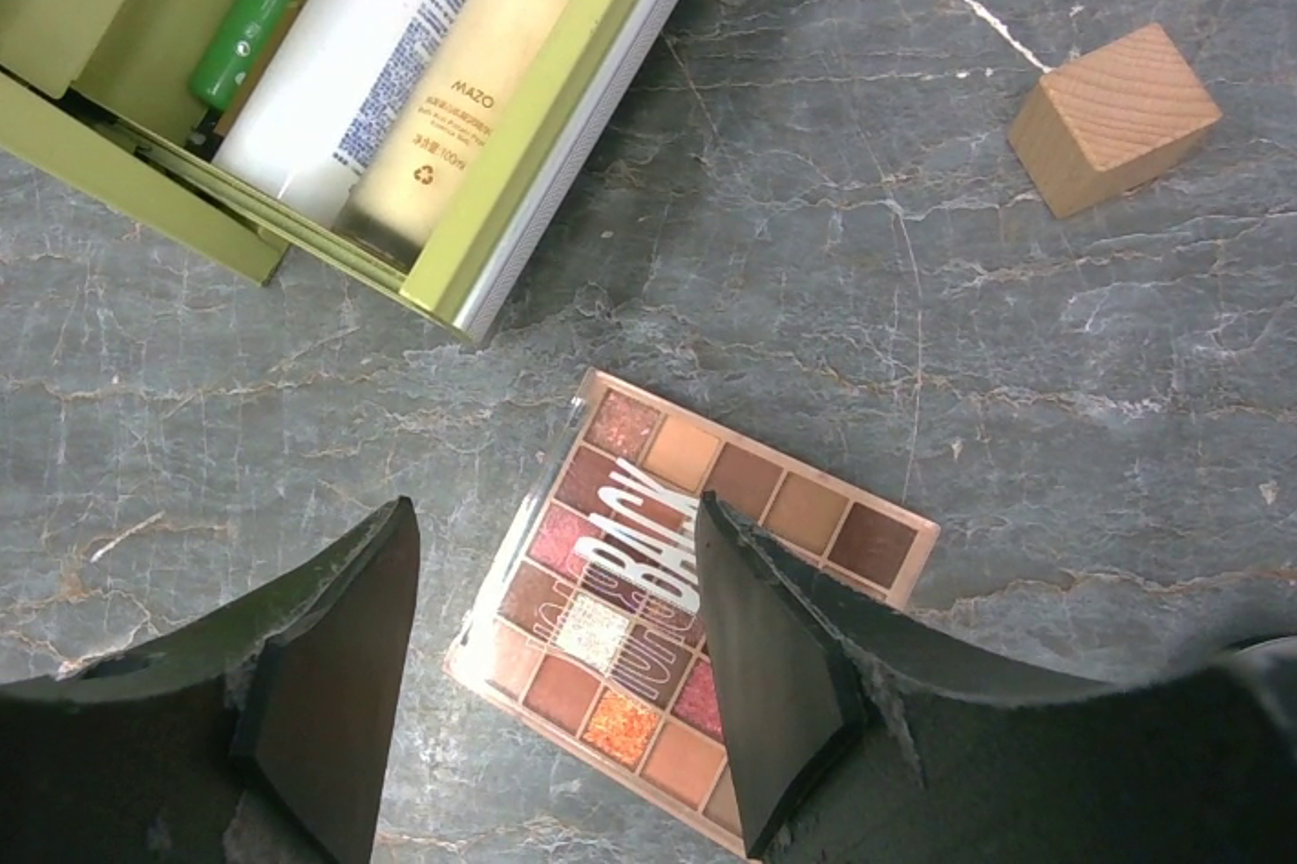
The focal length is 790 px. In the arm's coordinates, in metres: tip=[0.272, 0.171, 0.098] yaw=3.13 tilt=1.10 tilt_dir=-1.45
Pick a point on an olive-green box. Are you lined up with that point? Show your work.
Olive-green box: pixel (48, 64)
Where the gripper would land if it went straight down: (629, 541)
Error right in the image ≈ -0.133 m
Error up in the image ≈ 0.117 m
Image right, in the arm's axes = (cos(yaw), sin(yaw)) = (cos(3.13), sin(3.13)) = (-1.000, 0.012)
Image up, in the arm's axes = (-sin(yaw), cos(yaw)) = (-0.012, -1.000)
Move = error right × image right + error up × image up = -0.133 × (-1.000, 0.012) + 0.117 × (-0.012, -1.000) = (0.132, -0.119) m
Target = tip + move = (0.272, 0.171) + (0.132, -0.119) = (0.404, 0.052) m
Distance to move = √(0.132² + (-0.119)²) = 0.178 m
Lined up (within 0.02 m)? 0.178 ≥ 0.02, so no
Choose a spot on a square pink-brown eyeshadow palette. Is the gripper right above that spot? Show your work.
Square pink-brown eyeshadow palette: pixel (581, 645)
Where the gripper would land if it went straight down: (629, 541)
Error right in the image ≈ -0.015 m
Error up in the image ≈ -0.030 m
Image right, in the arm's axes = (cos(yaw), sin(yaw)) = (cos(3.13), sin(3.13)) = (-1.000, 0.012)
Image up, in the arm's axes = (-sin(yaw), cos(yaw)) = (-0.012, -1.000)
Move = error right × image right + error up × image up = -0.015 × (-1.000, 0.012) + (-0.030) × (-0.012, -1.000) = (0.015, 0.030) m
Target = tip + move = (0.272, 0.171) + (0.015, 0.030) = (0.287, 0.201) m
Distance to move = √(0.015² + 0.030²) = 0.034 m
Lined up (within 0.02 m)? 0.034 ≥ 0.02, so no
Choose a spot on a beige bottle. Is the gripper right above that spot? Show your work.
Beige bottle: pixel (441, 132)
Where the gripper would land if it went straight down: (629, 541)
Error right in the image ≈ -0.040 m
Error up in the image ≈ 0.106 m
Image right, in the arm's axes = (cos(yaw), sin(yaw)) = (cos(3.13), sin(3.13)) = (-1.000, 0.012)
Image up, in the arm's axes = (-sin(yaw), cos(yaw)) = (-0.012, -1.000)
Move = error right × image right + error up × image up = -0.040 × (-1.000, 0.012) + 0.106 × (-0.012, -1.000) = (0.039, -0.106) m
Target = tip + move = (0.272, 0.171) + (0.039, -0.106) = (0.311, 0.065) m
Distance to move = √(0.039² + (-0.106)²) = 0.113 m
Lined up (within 0.02 m)? 0.113 ≥ 0.02, so no
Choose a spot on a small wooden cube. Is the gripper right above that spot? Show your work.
Small wooden cube: pixel (1118, 114)
Where the gripper would land if it went straight down: (629, 541)
Error right in the image ≈ 0.128 m
Error up in the image ≈ 0.100 m
Image right, in the arm's axes = (cos(yaw), sin(yaw)) = (cos(3.13), sin(3.13)) = (-1.000, 0.012)
Image up, in the arm's axes = (-sin(yaw), cos(yaw)) = (-0.012, -1.000)
Move = error right × image right + error up × image up = 0.128 × (-1.000, 0.012) + 0.100 × (-0.012, -1.000) = (-0.129, -0.098) m
Target = tip + move = (0.272, 0.171) + (-0.129, -0.098) = (0.143, 0.073) m
Distance to move = √((-0.129)² + (-0.098)²) = 0.162 m
Lined up (within 0.02 m)? 0.162 ≥ 0.02, so no
